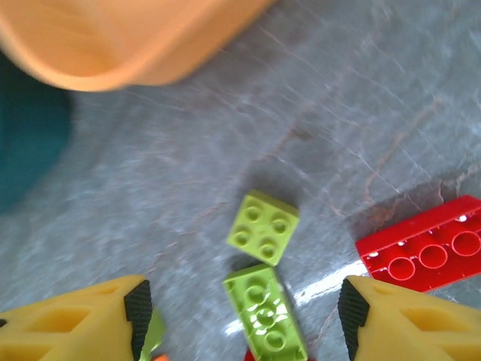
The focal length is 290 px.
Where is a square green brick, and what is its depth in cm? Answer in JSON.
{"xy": [263, 228], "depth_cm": 16.4}
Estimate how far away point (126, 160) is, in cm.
19.7
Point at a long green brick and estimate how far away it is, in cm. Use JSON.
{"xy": [263, 320], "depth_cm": 18.3}
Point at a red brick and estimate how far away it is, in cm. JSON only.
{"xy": [428, 244], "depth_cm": 14.3}
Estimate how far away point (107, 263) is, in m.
0.214
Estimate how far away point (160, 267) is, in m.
0.205
